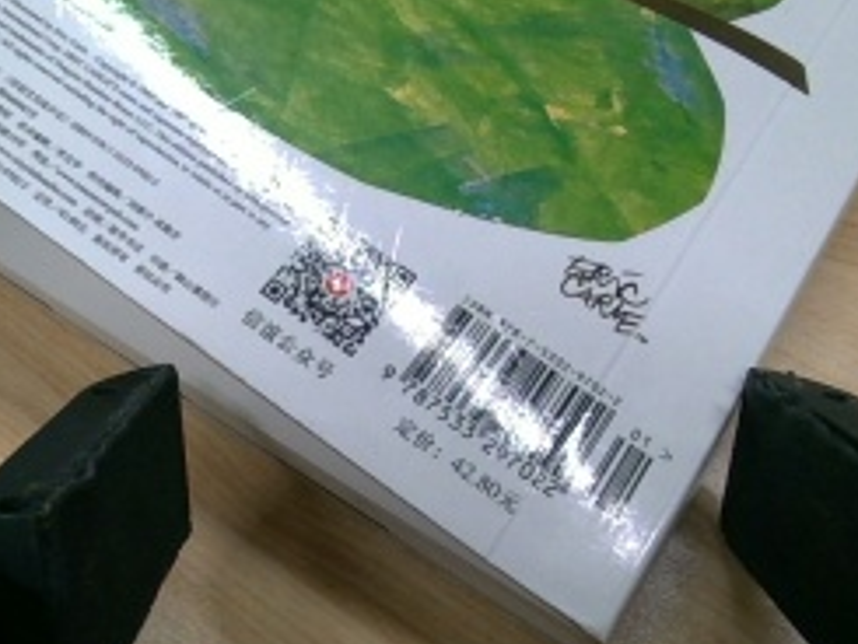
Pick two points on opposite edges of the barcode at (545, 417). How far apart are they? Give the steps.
Physical size: about 2.8 cm
Opposite edges: (429, 343), (641, 479)
Apparent size = sqrt((641 - 429)^2 + (479 - 343)^2) = 252 px
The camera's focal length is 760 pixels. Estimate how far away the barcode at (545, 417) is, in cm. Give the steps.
Distance = focal length * physical size / apparent size = 760 * 2.8 / 252 = 8.4 cm
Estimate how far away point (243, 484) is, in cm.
11.5
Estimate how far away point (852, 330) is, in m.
0.118
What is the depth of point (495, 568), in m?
0.084
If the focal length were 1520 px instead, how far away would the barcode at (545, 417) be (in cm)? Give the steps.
Distance = focal length * physical size / apparent size = 1520 * 2.8 / 252 = 16.9 cm
